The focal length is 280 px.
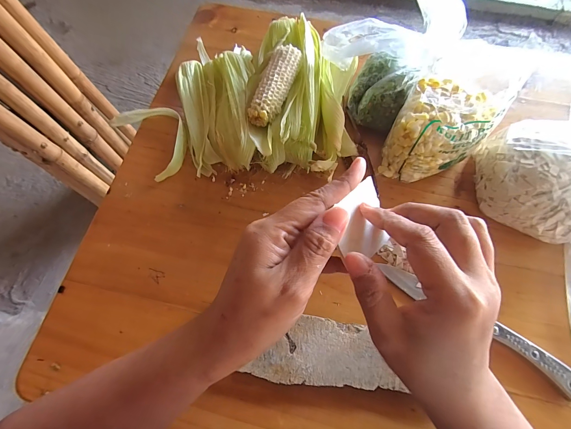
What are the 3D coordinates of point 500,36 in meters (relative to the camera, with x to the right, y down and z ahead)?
(1.121, -0.930, 1.457)

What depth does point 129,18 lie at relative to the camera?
1.673 m

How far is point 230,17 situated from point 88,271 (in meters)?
0.428

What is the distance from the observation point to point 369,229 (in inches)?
7.95

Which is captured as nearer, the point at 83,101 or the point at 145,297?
the point at 145,297

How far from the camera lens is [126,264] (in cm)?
31.2

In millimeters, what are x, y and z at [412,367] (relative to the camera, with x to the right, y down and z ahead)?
(76, 91, 167)

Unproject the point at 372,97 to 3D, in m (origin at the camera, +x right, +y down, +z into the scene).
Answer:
(0.104, -0.140, 0.334)

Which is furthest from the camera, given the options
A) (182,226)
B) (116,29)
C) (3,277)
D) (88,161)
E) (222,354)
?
(116,29)

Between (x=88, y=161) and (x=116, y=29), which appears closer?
(x=88, y=161)

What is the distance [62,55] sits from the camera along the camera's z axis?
2.201 ft

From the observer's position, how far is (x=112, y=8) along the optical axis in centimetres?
168.0

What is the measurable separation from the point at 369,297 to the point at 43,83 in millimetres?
855

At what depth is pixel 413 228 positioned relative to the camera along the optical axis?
168mm

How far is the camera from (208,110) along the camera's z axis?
0.368m

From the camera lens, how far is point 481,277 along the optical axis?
161 millimetres

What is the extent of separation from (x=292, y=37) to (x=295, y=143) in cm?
15.4

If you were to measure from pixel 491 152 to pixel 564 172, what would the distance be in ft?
0.214

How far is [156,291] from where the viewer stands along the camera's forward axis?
303 millimetres

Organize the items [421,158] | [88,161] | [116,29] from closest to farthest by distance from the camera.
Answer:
[421,158] < [88,161] < [116,29]

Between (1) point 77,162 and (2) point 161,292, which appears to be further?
(1) point 77,162

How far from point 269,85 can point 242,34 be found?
0.194m
